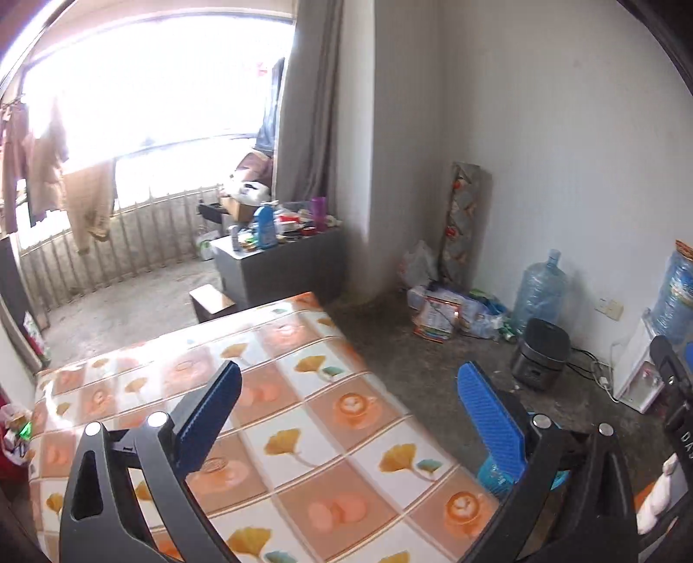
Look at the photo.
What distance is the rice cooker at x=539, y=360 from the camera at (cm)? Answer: Approximately 78.2 centimetres.
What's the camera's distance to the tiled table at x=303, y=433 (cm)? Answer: About 27.9 centimetres from the camera.
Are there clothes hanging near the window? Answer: Yes, on the left.
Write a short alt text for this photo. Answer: A plain room with a patterned tabletop in front and a bright, railed window behind it.
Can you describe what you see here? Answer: I see a table covered in a leaf and coffee-cup pattern, a cluttered grey cabinet by a bright window, and bottles, bags and a dark appliance along the wall, with my gripper's blue-padded fingers in front.
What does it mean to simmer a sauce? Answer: Cook it gently just below boiling.
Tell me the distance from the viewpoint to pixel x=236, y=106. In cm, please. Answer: That's 180.5 centimetres.
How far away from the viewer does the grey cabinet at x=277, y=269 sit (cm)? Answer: Looks like 110.5 centimetres.
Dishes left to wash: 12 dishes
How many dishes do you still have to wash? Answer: 12 dishes
